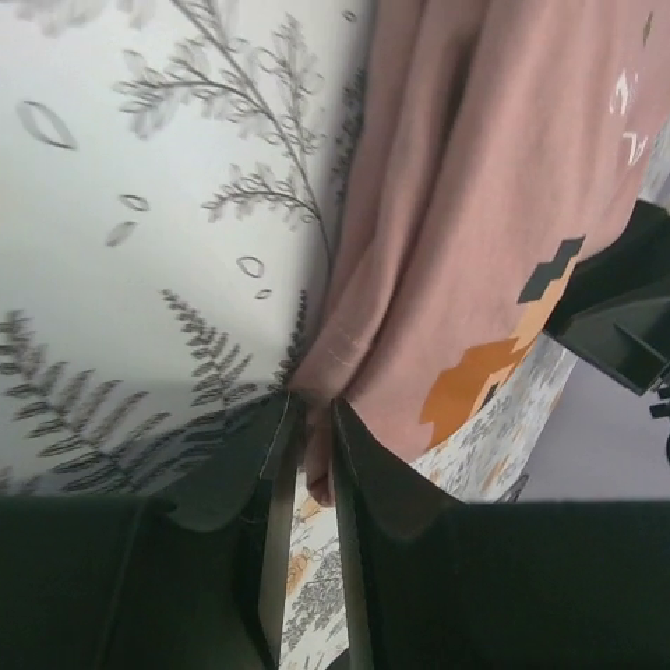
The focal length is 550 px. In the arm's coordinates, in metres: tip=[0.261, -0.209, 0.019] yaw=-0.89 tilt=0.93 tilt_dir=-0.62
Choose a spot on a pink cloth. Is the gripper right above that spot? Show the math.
Pink cloth: pixel (515, 112)
Spot straight below the gripper: (309, 406)
Offset right in the image ≈ 0.035 m
Offset up in the image ≈ 0.075 m
Image right, in the arm's axes = (cos(yaw), sin(yaw)) = (cos(-0.89), sin(-0.89)) = (0.629, -0.777)
Image up, in the arm's axes = (-sin(yaw), cos(yaw)) = (0.777, 0.629)
Move = offset right × image right + offset up × image up = 0.035 × (0.629, -0.777) + 0.075 × (0.777, 0.629) = (0.080, 0.020) m
New position = tip + move = (0.261, -0.209) + (0.080, 0.020) = (0.341, -0.189) m
Length of the move = √(0.080² + 0.020²) = 0.082 m
Lined up (within 0.02 m)? 0.082 ≥ 0.02, so no
